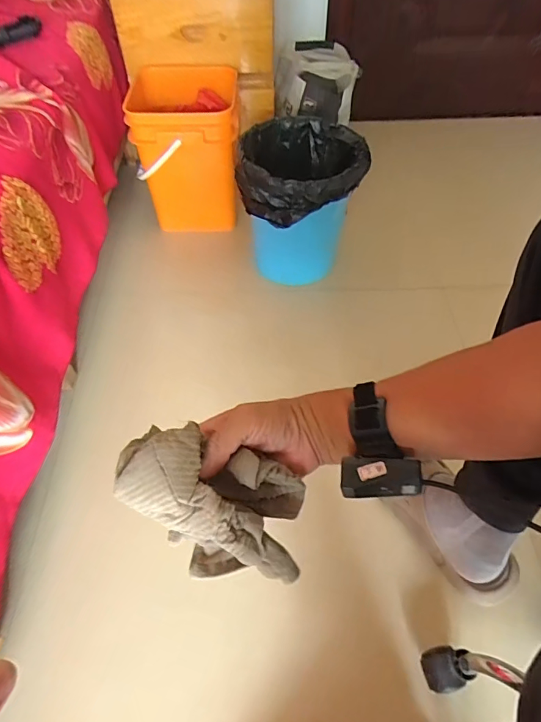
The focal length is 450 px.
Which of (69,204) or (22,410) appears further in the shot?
(69,204)

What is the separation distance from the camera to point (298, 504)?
18.03 inches

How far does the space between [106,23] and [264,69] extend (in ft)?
1.256

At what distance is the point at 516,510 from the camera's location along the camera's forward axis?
1.852 feet

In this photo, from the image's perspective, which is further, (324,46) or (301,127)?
(324,46)

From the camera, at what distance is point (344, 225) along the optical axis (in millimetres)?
1019

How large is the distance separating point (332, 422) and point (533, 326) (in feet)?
0.630

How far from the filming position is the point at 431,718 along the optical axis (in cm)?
58.6

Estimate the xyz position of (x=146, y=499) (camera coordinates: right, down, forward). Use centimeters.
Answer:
(-11.1, 12.4, 40.4)

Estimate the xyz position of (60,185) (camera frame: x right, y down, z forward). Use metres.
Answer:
(-0.366, -0.306, 0.786)

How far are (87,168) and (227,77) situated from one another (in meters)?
0.452

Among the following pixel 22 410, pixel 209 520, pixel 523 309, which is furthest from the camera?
pixel 22 410

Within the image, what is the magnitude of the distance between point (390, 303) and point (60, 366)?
72.7 centimetres

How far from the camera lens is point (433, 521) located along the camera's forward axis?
0.673 m

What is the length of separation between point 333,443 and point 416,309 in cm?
73.1

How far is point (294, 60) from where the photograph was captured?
1.175m

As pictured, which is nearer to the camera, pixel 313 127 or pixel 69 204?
pixel 69 204

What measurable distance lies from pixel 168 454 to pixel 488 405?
0.894 feet

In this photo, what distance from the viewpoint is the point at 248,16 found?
3.305 feet

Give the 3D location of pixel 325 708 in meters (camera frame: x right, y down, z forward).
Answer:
(0.073, 0.456, 0.592)

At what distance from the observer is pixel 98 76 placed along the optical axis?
3.187 ft

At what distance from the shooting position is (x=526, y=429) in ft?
1.160

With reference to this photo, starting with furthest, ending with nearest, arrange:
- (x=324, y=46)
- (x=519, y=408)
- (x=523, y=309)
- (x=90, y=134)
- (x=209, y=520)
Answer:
(x=324, y=46) > (x=90, y=134) > (x=523, y=309) > (x=209, y=520) > (x=519, y=408)
